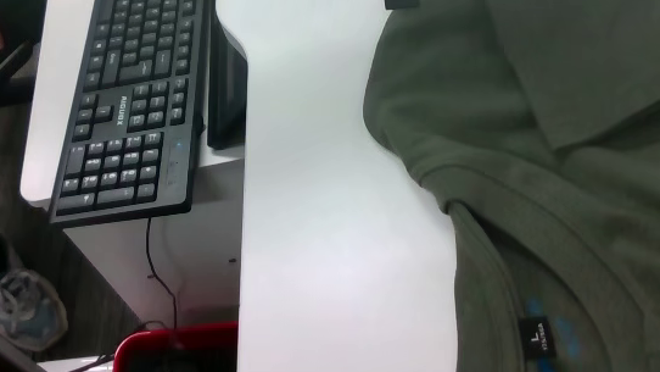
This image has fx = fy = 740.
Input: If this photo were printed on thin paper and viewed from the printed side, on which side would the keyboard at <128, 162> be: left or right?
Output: left
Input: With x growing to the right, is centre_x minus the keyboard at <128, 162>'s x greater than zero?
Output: yes
